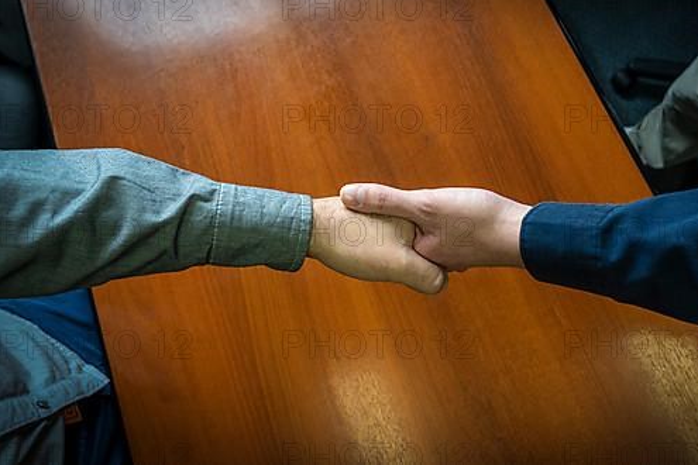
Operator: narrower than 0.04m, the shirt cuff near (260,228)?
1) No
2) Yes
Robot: 1
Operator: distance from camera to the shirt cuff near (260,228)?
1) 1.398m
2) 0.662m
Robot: 2
